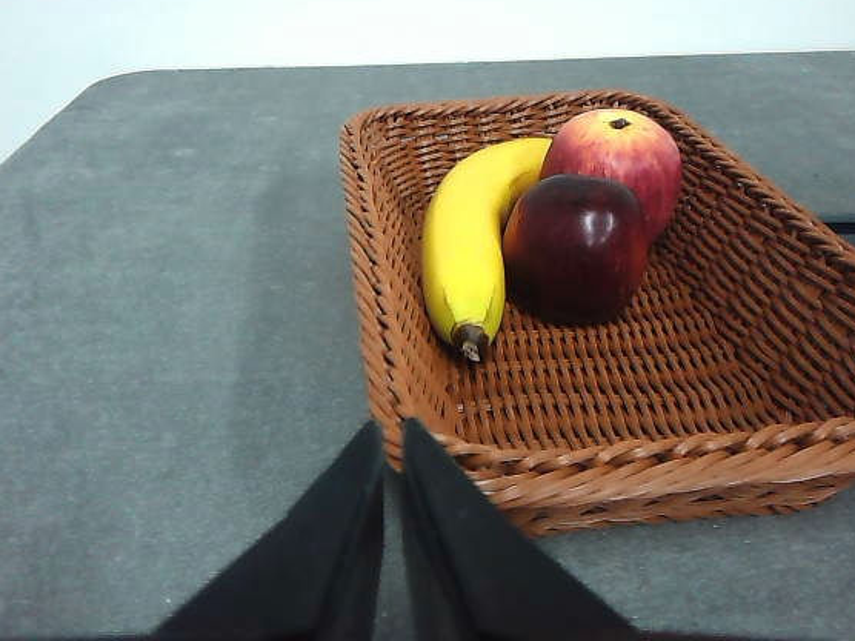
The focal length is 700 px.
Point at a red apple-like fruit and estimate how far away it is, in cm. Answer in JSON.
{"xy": [574, 245], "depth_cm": 29.9}
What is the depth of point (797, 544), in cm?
23.8
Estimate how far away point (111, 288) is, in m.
0.385
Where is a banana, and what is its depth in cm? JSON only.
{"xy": [479, 191], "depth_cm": 35.7}
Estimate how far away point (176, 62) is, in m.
0.715
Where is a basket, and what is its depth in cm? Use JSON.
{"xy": [721, 401], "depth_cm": 28.2}
